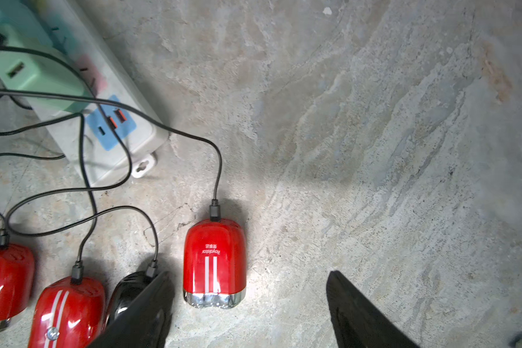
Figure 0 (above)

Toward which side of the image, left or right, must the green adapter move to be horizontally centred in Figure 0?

Right.

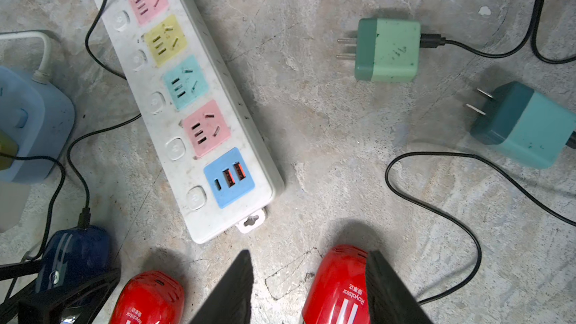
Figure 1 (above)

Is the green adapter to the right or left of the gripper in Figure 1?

Right.

